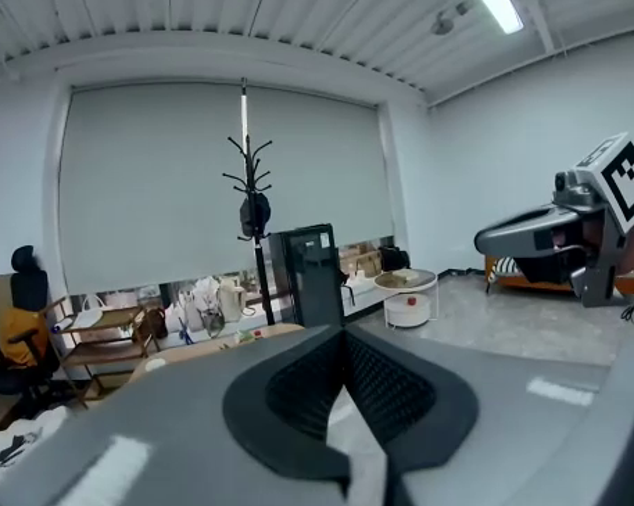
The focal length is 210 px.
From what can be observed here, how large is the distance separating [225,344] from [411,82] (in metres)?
3.670

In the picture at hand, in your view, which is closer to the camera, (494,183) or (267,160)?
(267,160)

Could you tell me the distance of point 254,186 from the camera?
1.355 meters

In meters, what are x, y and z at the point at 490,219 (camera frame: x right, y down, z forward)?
(2.413, -0.405, 2.325)

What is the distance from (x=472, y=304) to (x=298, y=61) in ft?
10.387

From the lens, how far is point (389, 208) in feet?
8.512

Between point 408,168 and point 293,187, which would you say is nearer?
point 293,187

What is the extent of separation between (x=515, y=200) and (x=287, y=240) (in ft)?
9.425

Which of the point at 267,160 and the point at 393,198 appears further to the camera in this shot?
the point at 393,198

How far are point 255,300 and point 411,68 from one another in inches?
131.30

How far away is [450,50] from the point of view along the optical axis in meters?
1.454

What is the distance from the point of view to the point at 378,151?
8.085 ft

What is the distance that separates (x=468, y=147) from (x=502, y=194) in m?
0.862

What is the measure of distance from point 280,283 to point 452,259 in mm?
2771

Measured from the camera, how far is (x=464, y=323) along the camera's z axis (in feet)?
5.352

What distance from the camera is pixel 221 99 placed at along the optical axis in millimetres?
1613

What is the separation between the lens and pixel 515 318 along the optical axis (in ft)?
4.602

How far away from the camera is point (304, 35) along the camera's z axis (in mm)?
1417

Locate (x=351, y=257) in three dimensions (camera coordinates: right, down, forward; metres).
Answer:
(0.392, 0.051, 2.374)

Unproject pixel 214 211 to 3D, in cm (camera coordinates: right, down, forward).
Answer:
(-89.4, -34.0, 173.0)

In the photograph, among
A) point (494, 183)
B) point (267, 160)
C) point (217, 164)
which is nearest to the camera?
point (217, 164)

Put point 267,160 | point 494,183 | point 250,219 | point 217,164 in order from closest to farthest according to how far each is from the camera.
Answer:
point 250,219 < point 217,164 < point 267,160 < point 494,183

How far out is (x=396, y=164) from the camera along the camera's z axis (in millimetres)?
2392
